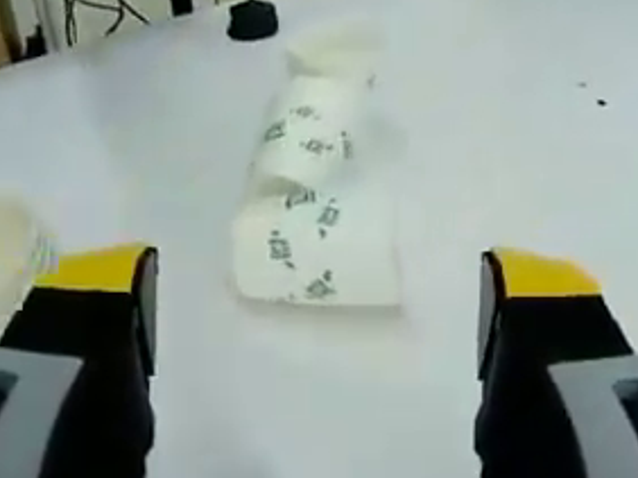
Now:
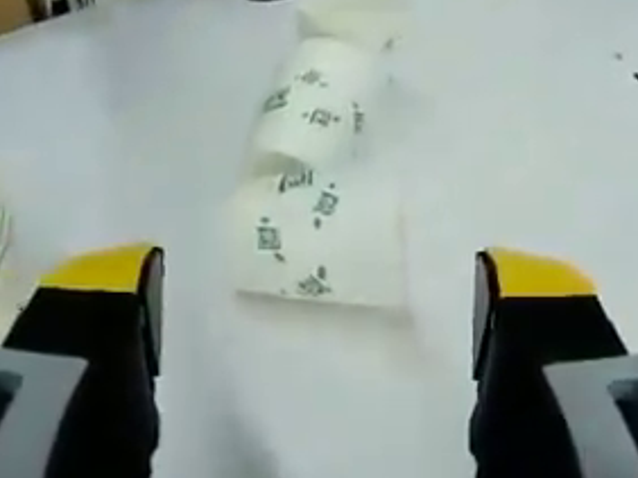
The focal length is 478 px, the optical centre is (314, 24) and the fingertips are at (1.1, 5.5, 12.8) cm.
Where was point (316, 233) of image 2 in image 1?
[321, 242]
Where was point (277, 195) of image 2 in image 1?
[284, 211]
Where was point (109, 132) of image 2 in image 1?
[111, 164]
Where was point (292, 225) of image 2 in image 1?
[300, 236]
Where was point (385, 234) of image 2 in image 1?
[382, 244]
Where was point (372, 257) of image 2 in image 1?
[372, 263]
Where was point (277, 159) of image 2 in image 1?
[280, 182]
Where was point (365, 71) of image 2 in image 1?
[351, 104]
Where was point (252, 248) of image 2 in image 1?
[264, 258]
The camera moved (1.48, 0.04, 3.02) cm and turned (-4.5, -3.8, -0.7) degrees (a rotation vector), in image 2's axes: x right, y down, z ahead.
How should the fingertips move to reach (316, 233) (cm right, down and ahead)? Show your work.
Same point in image 1: (321, 242)
Lens distortion: noticeable, but triangulation still works here
Without the rotation = (321, 242) rotated by (4.5, 3.8, 0.7) degrees = (350, 199)
Disparity in x = 350 - 316 = 34 px
Pixels from centre = 350 - 314 = 36 px
Depth = (focal length * move right - pixels from centre * move ahead) / disparity = (478 * 1.48 - 36 * 3.02) / 34 = (707.44 - 108.72) / 34 = 598.72 / 34 = 17.6 cm
Right of the camera: about 0.1 cm
Down from the camera: about 8.3 cm
From the fingertips = (right, down, depth) - fingertips = (0.1, 8.3, 17.6) - (1.1, 5.5, 12.8) = (-1.0, 2.8, 4.8) cm
Between the fingers? no
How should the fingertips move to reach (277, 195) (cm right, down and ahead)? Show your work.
Same point in image 1: (284, 211)
Lens distortion: small
Without the rotation = (284, 211) rotated by (4.5, 3.8, 0.7) degrees = (314, 168)
Disparity in x = 314 - 277 = 37 px
Pixels from centre = 314 - 314 = 0 px
Depth = (focal length * move right - pixels from centre * move ahead) / disparity = (478 * 1.48 - 0 * 3.02) / 37 = (707.44 - 0) / 37 = 707.44 / 37 = 19.1 cm
Right of the camera: about -1.6 cm
Down from the camera: about 7.2 cm
From the fingertips = (right, down, depth) - fingertips = (-1.6, 7.2, 19.1) - (1.1, 5.5, 12.8) = (-2.7, 1.7, 6.3) cm
Between the fingers? no
